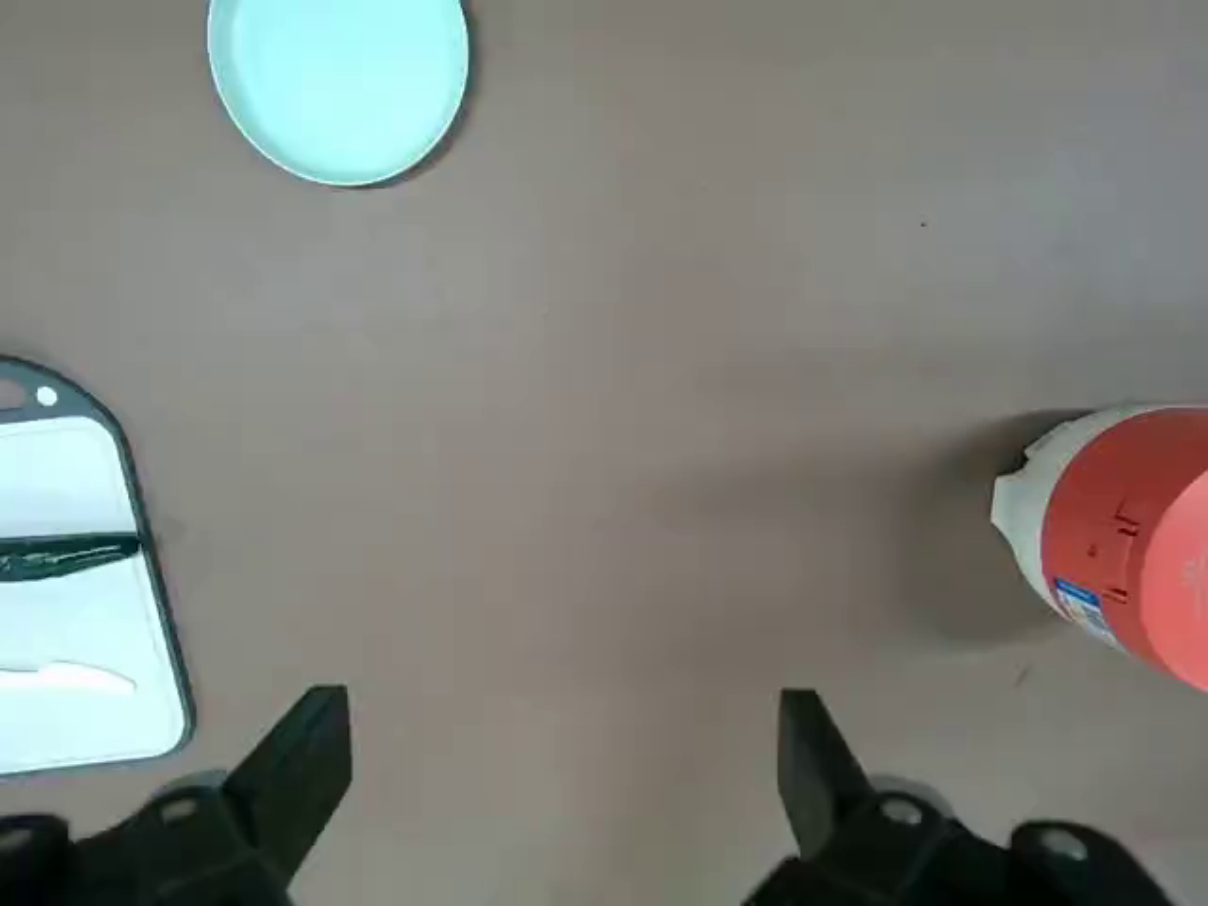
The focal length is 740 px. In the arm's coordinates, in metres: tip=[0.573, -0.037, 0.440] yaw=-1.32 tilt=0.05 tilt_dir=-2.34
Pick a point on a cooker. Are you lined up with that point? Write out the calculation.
Cooker: pixel (1122, 550)
Going straight down, the gripper lands at: (592, 439)
Error right in the picture ≈ 0.323 m
Error up in the picture ≈ -0.050 m
Picture right, in the arm's axes = (cos(yaw), sin(yaw)) = (cos(-1.32), sin(-1.32)) = (0.248, -0.969)
Picture up, in the arm's axes = (-sin(yaw), cos(yaw)) = (0.969, 0.248)
Move = error right * picture right + error up * picture up = 0.323 * (0.248, -0.969) + (-0.050) * (0.969, 0.248) = (0.032, -0.325) m
Goal = tip + move = (0.573, -0.037) + (0.032, -0.325) = (0.605, -0.362) m
Distance to move = sqrt(0.032^2 + (-0.325)^2) = 0.327 m
Lined up (within 0.02 m)? 0.327 >= 0.02, so no
